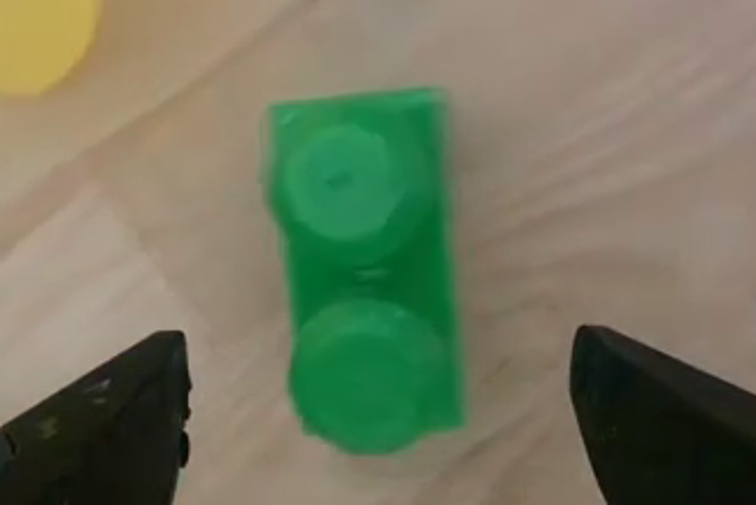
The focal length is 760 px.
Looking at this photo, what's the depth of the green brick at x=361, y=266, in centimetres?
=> 12.5 centimetres
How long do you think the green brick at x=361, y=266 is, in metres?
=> 0.058 metres
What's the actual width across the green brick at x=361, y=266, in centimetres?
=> 3.0 centimetres
